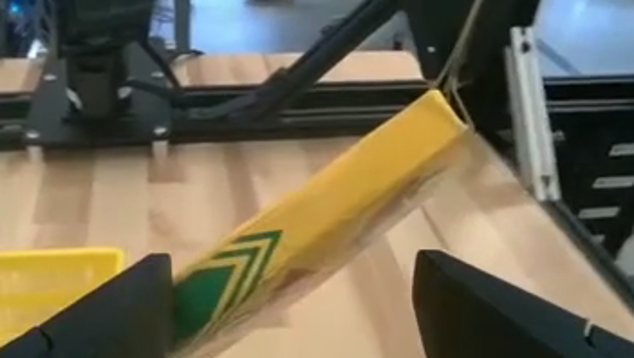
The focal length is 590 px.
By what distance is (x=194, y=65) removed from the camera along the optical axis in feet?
2.101

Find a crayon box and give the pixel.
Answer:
[317,232]

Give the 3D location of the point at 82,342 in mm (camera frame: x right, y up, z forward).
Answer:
(-28, -19, 66)

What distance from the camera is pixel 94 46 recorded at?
1.483 feet

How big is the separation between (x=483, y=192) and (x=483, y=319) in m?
0.443

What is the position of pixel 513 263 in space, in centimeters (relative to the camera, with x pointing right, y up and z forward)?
(14.1, -6.1, 44.5)

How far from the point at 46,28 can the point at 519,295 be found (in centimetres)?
46.4

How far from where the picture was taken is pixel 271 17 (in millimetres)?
2887

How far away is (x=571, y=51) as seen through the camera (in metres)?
2.759

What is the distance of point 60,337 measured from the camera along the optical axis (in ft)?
0.221

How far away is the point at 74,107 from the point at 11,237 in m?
0.143

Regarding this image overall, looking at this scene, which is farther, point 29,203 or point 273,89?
point 273,89

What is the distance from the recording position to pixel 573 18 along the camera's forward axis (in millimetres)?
3107

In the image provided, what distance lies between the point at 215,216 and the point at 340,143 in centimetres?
15.5

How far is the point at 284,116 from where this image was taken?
1.789 feet

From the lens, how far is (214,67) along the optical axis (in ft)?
2.101

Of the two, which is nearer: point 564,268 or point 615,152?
point 564,268

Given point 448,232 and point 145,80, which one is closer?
point 448,232
